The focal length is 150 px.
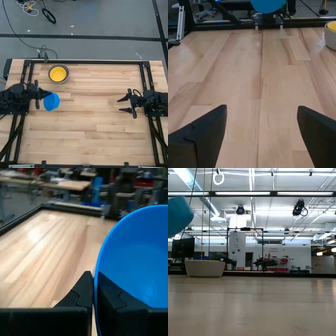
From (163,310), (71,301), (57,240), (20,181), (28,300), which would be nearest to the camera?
(163,310)

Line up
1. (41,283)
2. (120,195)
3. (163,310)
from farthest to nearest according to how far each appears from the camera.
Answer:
1. (120,195)
2. (41,283)
3. (163,310)

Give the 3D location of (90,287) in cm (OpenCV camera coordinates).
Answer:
(0.3, 1.9, 7.9)

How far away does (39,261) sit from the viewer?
38.8 centimetres

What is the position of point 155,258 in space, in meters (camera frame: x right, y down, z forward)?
(0.069, 0.007, 0.148)

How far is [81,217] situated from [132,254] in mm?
607

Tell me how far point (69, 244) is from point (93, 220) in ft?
0.868

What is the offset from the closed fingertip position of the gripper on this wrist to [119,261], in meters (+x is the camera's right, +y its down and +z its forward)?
(0.026, -0.011, 0.028)

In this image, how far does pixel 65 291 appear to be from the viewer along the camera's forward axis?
30.7 cm

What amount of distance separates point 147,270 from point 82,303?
10.3 cm

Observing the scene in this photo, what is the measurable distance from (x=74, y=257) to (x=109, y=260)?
29.2 cm

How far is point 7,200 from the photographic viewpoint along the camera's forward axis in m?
3.446

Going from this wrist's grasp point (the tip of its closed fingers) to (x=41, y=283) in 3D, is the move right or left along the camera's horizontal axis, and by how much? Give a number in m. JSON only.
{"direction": "left", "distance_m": 0.098}

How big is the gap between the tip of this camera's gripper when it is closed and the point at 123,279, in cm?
4.1

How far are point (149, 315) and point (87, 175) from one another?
3.908 metres

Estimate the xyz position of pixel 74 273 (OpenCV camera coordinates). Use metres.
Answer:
(-0.022, 0.051, 0.362)

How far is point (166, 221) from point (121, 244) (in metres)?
0.043

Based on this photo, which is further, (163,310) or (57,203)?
(57,203)

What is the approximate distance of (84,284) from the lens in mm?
82

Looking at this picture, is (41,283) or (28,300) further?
(41,283)

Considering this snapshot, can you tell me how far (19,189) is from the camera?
13.426ft

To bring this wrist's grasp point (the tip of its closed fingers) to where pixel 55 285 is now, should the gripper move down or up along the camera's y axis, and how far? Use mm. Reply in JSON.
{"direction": "down", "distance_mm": 51}

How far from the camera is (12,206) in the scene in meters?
3.125

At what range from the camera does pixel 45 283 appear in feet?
1.049

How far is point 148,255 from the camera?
0.147m

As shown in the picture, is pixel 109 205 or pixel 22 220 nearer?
pixel 22 220

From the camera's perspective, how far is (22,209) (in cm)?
304.2
